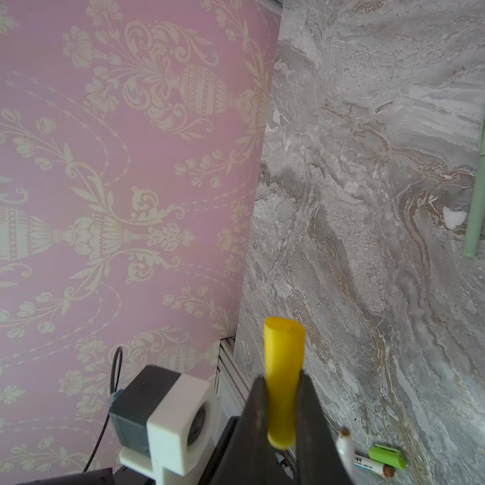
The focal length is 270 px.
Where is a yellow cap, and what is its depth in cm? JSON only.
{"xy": [281, 378], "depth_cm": 8.5}
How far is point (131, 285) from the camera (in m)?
0.54
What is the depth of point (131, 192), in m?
0.50
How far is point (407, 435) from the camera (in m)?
0.28
